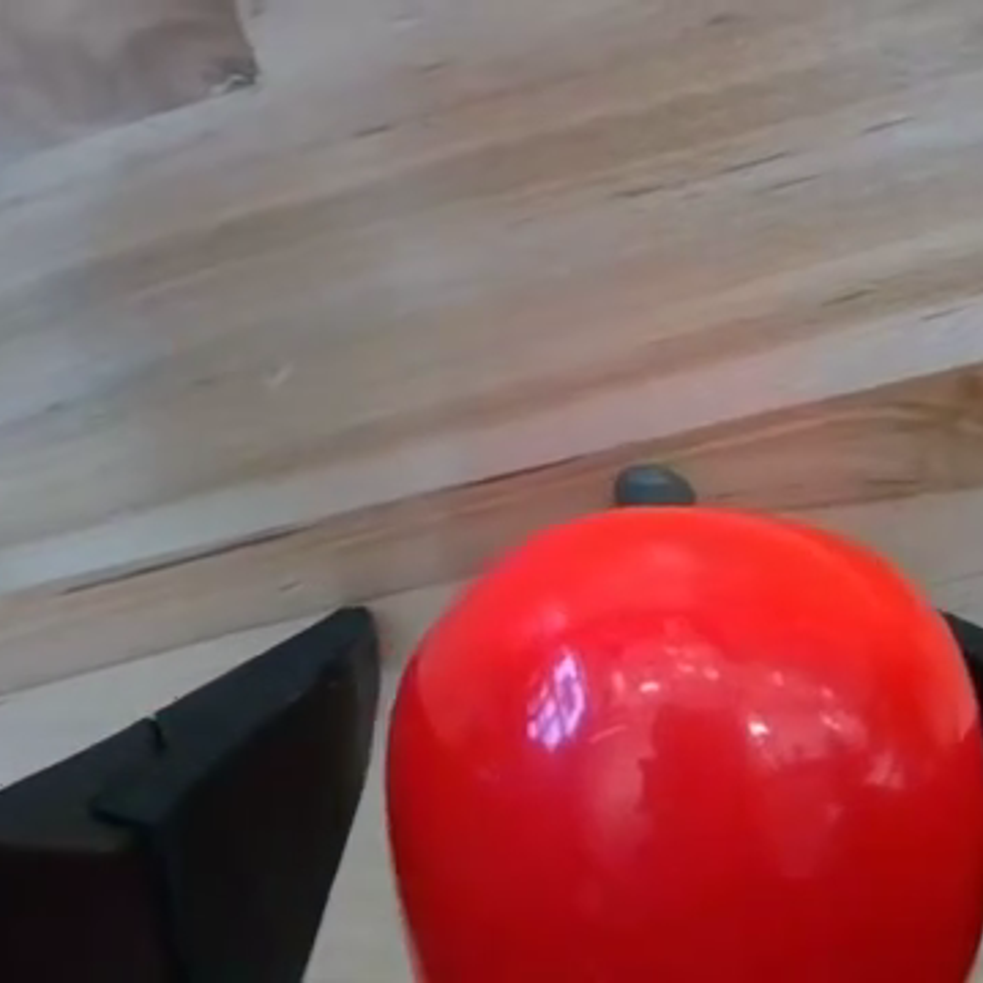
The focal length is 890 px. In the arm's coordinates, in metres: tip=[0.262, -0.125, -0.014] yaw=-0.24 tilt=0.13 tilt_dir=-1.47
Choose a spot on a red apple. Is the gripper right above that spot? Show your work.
Red apple: pixel (686, 744)
Going straight down, the gripper lands at: (659, 653)
Gap right in the image ≈ -0.002 m
Gap up in the image ≈ 0.018 m, ignoring height (the point only appears below the landing spot because of the viewpoint)
Image right, in the arm's axes = (cos(yaw), sin(yaw)) = (cos(-0.24), sin(-0.24)) = (0.971, -0.238)
Image up, in the arm's axes = (-sin(yaw), cos(yaw)) = (0.238, 0.971)
Move = gap right * image right + gap up * image up = -0.002 * (0.971, -0.238) + 0.018 * (0.238, 0.971) = (0.002, 0.018) m
Goal = tip + move = (0.262, -0.125) + (0.002, 0.018) = (0.264, -0.107) m
Length of the move = sqrt(0.002^2 + 0.018^2) = 0.018 m
Lined up (within 0.02 m)? 0.018 < 0.02, so yes
